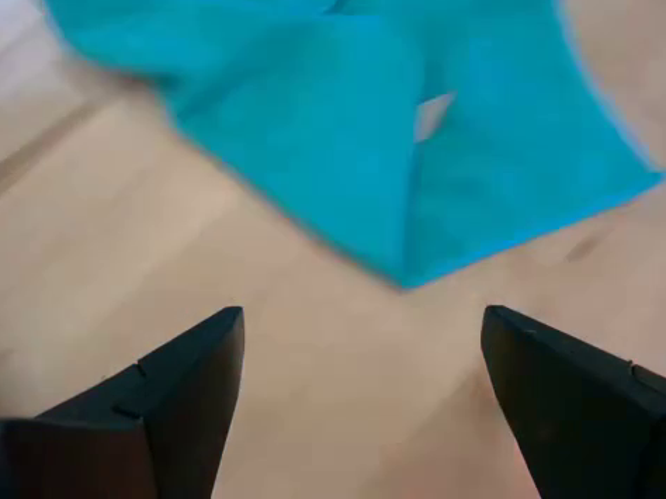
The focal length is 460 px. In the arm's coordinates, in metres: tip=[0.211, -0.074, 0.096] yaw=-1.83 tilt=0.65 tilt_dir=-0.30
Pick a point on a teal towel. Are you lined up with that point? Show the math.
Teal towel: at (294, 75)
Going straight down, the gripper lands at: (333, 360)
Gap right in the picture ≈ -0.020 m
Gap up in the picture ≈ 0.153 m
Picture right, in the arm's axes = (cos(yaw), sin(yaw)) = (cos(-1.83), sin(-1.83)) = (-0.256, -0.967)
Picture up, in the arm's axes = (-sin(yaw), cos(yaw)) = (0.967, -0.256)
Move = gap right * picture right + gap up * picture up = -0.020 * (-0.256, -0.967) + 0.153 * (0.967, -0.256) = (0.153, -0.020) m
New position = tip + move = (0.211, -0.074) + (0.153, -0.020) = (0.364, -0.094) m
Length of the move = sqrt(0.153^2 + (-0.020)^2) = 0.154 m
Lined up (within 0.02 m)? 0.154 >= 0.02, so no
